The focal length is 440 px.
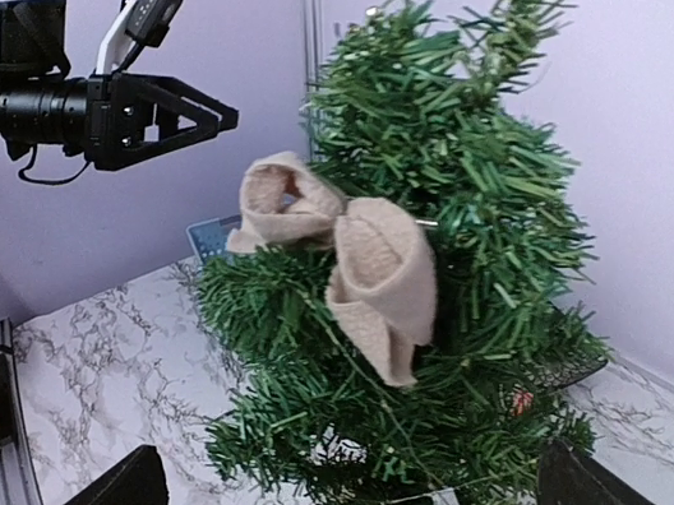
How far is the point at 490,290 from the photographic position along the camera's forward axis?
0.524 ft

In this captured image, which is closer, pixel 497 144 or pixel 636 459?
pixel 497 144

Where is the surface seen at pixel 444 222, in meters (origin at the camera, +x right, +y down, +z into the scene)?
(0.042, -0.012, 0.166)

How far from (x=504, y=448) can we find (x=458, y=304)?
8.5 centimetres

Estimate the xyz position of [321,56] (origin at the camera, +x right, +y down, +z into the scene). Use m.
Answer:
(-0.036, -0.420, 0.883)

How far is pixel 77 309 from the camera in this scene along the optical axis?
69.0cm

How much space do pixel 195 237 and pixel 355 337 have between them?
67.8 cm

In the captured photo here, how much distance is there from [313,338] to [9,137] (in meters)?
0.332

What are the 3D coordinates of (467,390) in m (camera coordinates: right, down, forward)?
(0.053, 0.057, 0.169)

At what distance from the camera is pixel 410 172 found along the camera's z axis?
0.532 ft

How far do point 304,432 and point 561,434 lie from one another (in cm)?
13.0

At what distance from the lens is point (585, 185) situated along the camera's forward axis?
0.539 metres

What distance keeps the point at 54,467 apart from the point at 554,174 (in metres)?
0.575

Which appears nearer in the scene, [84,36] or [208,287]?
[208,287]

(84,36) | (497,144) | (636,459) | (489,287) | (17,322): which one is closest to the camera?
(497,144)

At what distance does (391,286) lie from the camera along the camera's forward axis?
0.127 meters

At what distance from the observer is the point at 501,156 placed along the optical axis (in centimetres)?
13.8

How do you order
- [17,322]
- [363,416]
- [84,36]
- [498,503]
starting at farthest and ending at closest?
[17,322]
[84,36]
[498,503]
[363,416]

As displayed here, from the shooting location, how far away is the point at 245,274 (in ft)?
0.542

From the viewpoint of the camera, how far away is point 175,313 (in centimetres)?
68.1

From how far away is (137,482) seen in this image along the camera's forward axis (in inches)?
3.13

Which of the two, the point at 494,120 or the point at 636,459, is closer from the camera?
the point at 494,120

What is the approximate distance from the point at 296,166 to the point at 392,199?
0.045 metres
